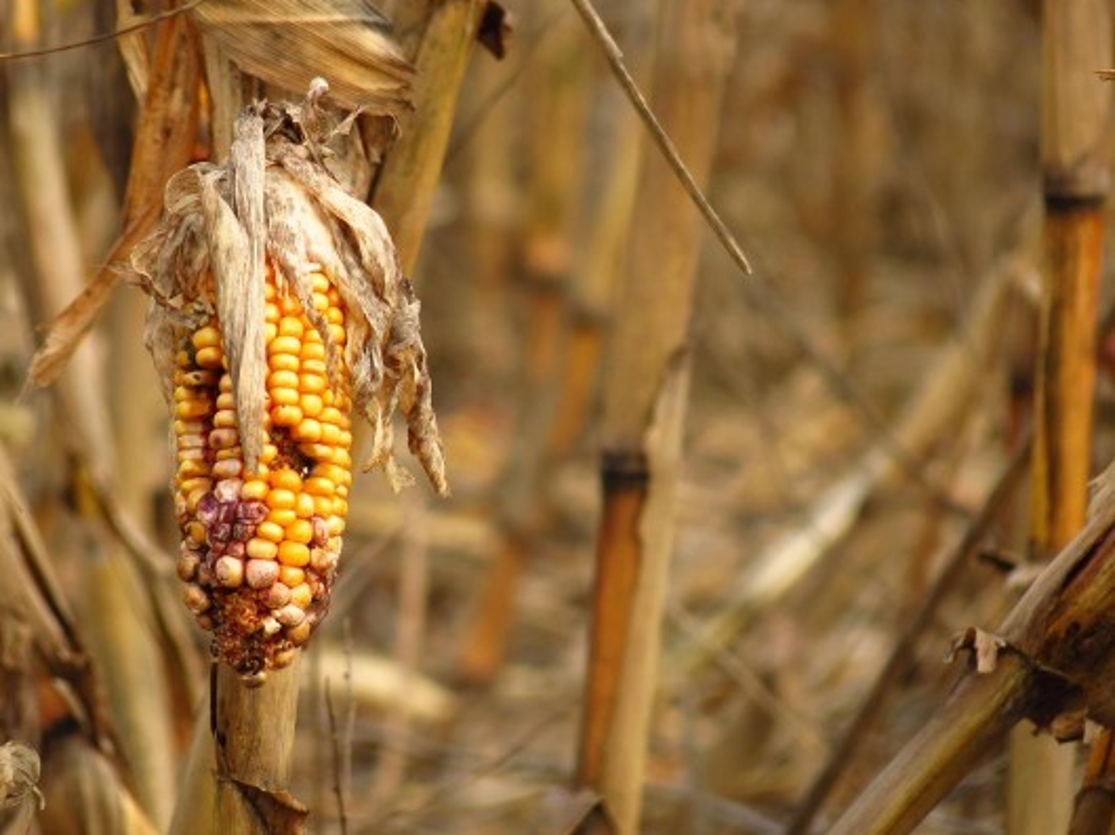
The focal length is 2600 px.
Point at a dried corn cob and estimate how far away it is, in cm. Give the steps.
Location: (276, 377)
Edges: (272, 667), (280, 108)
Apparent size = √((280 - 272)² + (667 - 108)²) = 559 px
Real size ≈ 15.8 cm
Distance from the camera = focal length · real size / apparent size = 2600 · 15.8 / 559 = 73.5 cm
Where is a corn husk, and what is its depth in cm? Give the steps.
Location: (293, 238)
Edges: (196, 167), (444, 491)
Apparent size = √((444 - 196)² + (491 - 167)²) = 408 px
Real size ≈ 11.8 cm
Distance from the camera = focal length · real size / apparent size = 2600 · 11.8 / 408 = 75.2 cm
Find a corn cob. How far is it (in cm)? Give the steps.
Location: (278, 499)
Edges: (249, 671), (270, 263)
Apparent size = √((270 - 249)² + (671 - 263)²) = 409 px
Real size ≈ 11.4 cm
Distance from the camera = focal length · real size / apparent size = 2600 · 11.4 / 409 = 72.5 cm
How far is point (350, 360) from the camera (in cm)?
75.2
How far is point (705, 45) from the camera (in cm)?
99.0
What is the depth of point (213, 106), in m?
0.841
